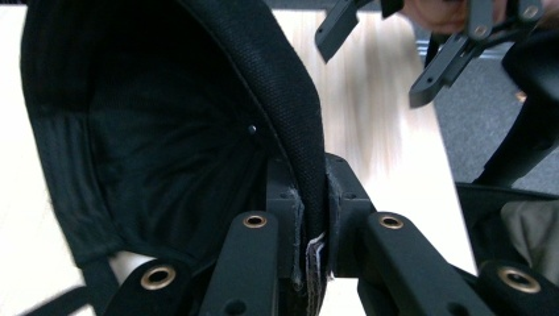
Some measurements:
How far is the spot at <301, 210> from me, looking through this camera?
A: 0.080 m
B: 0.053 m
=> A
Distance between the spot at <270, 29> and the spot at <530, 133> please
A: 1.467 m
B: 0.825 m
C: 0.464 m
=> C
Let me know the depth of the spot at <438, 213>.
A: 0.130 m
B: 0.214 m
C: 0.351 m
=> B
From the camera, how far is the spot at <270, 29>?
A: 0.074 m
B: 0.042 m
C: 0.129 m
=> A
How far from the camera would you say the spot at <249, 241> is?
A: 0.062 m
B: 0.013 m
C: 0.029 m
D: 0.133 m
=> A
